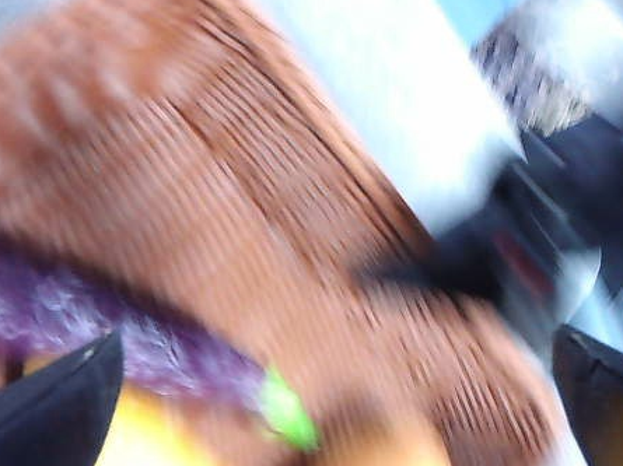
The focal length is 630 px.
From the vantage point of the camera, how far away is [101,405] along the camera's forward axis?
4.67 inches

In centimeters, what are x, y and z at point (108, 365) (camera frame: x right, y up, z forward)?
(-3.7, -2.5, 12.0)

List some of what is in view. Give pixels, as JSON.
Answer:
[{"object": "eggplant", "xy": [51, 305]}, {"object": "basket", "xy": [205, 164]}]

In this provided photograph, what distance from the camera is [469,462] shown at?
0.080m

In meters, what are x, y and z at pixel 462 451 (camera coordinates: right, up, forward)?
(0.020, -0.028, 0.083)

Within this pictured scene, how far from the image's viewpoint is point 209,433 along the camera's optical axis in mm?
90

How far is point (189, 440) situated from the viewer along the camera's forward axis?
88 millimetres

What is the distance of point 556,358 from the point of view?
12.6cm

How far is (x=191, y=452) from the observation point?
85 mm

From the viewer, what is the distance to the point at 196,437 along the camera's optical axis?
8.9cm

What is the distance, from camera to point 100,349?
0.118m
